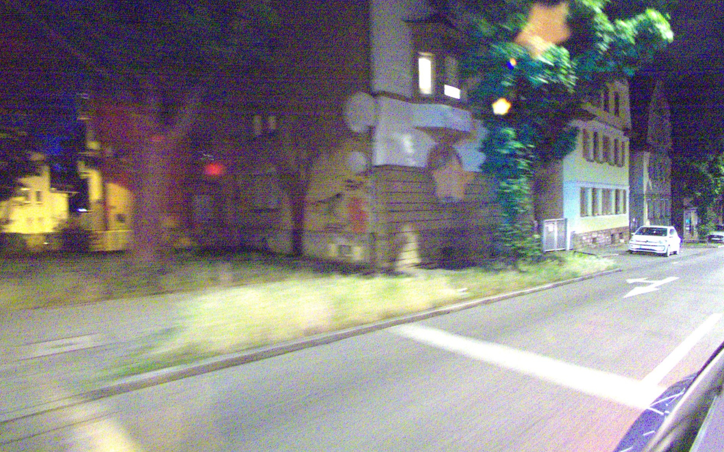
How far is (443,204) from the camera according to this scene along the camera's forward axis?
12325 mm

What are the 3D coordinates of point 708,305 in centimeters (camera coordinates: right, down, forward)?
(625, 138, 688)

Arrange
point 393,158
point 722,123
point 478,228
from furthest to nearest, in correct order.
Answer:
point 722,123 → point 478,228 → point 393,158

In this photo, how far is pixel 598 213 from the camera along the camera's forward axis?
70.7 feet

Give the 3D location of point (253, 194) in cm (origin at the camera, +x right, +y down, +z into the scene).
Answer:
(-505, -143, 1734)

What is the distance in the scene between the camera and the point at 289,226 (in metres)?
14.9

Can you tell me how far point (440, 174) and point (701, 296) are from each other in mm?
7105

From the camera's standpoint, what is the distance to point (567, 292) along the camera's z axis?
8243mm

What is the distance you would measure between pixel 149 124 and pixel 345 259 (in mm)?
6519

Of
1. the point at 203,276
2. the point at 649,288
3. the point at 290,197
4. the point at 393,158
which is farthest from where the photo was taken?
the point at 290,197

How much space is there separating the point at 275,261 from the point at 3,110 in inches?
556

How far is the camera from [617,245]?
22.8 m

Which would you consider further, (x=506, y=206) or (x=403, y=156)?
(x=403, y=156)

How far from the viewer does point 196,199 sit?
18982 millimetres

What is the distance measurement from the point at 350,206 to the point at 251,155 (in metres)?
7.61

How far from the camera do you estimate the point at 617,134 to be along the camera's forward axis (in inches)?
932

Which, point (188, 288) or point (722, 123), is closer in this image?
point (188, 288)

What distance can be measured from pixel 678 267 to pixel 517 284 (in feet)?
29.2

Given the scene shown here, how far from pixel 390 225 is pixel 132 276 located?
6.45 m

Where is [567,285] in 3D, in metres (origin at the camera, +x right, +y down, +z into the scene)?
(4.98, 1.40, 9.20)

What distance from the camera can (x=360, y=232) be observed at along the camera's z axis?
37.8ft

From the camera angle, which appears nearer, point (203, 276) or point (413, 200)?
point (203, 276)

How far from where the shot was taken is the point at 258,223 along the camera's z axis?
56.1 ft
